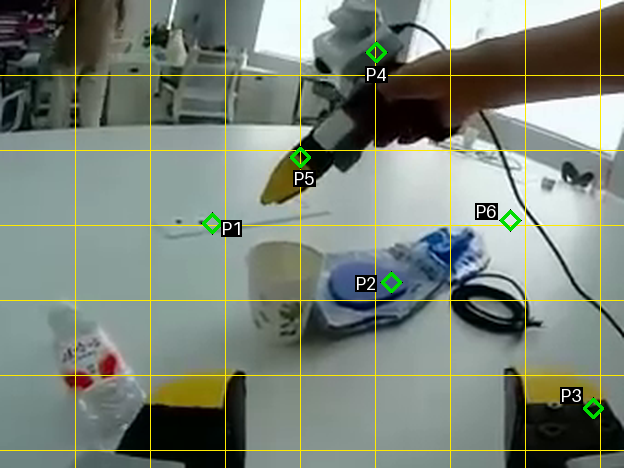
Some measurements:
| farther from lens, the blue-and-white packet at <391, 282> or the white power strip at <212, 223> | The white power strip |
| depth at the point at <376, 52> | 302 mm |
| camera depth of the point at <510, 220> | 815 mm |
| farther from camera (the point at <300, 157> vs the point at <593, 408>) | The point at <300, 157> |
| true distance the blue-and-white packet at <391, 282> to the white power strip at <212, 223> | 265 mm |
